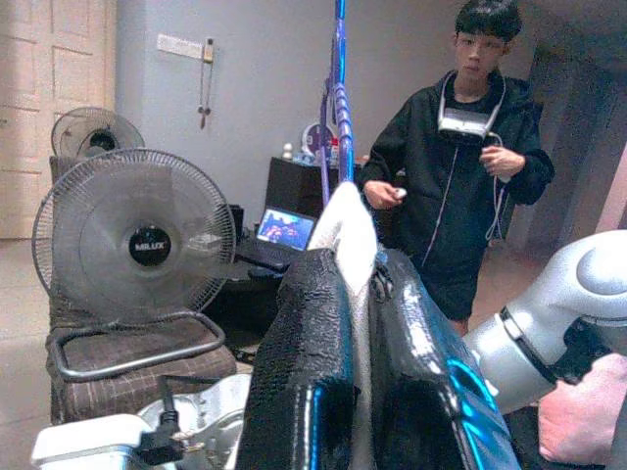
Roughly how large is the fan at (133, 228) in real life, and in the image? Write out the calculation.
True size ≈ 44.2 cm
Endpoints: (133, 149), (133, 322)
Size in the image = 322 − 149 = 173 px
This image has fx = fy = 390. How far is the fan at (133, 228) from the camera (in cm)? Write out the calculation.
Depth = focal length × true size ÷ size in the image = 390 × 44.2 ÷ 173 = 99.6 cm
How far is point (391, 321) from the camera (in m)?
0.066
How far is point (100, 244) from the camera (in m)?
0.936
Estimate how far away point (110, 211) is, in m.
0.937
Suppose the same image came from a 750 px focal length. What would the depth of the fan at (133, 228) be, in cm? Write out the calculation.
Depth = focal length × true size ÷ size in the image = 750 × 44.2 ÷ 173 = 191.6 cm
